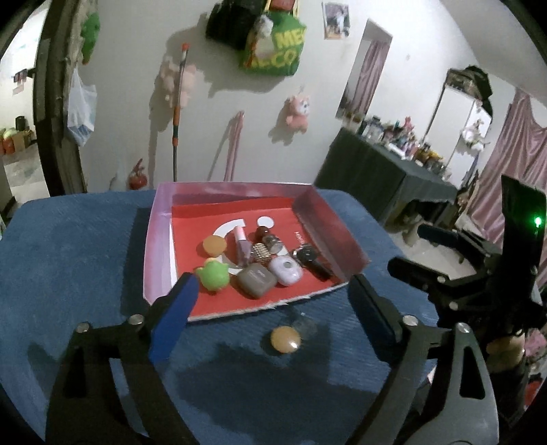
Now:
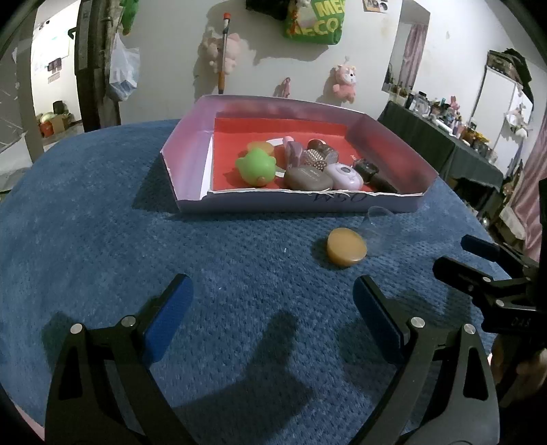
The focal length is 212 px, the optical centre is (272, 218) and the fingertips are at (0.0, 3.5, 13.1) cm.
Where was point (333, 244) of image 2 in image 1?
[275, 343]
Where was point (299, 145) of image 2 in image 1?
[248, 243]
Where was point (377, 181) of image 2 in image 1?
[316, 266]
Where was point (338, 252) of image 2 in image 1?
[279, 348]
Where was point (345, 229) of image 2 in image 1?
[285, 327]
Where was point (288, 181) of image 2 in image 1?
[239, 283]
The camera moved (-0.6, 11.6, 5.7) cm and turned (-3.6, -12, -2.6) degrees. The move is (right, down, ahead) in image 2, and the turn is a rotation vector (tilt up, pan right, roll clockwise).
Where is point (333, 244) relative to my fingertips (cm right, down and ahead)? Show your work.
In image 1: (275, 343)
Lens distortion: too large to triangulate
Depth by eye ~ 17.4 cm
Right of the camera ~ 5.2 cm
Down from the camera ~ 2.2 cm
From the fingertips = (right, down, depth) - fingertips = (5.2, 2.2, 17.4) - (0.0, 3.5, 13.1) = (5.2, -1.3, 4.3) cm
If I closed now, would that point be between the fingertips? no
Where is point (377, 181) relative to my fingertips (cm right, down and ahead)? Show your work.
In image 1: (316, 266)
Lens distortion: too large to triangulate
Depth by eye ~ 26.8 cm
Right of the camera ~ 14.9 cm
Down from the camera ~ -5.2 cm
From the fingertips = (right, down, depth) - fingertips = (14.9, -5.2, 26.8) - (0.0, 3.5, 13.1) = (14.9, -8.7, 13.7) cm
If I closed now, would that point be between the fingertips? no
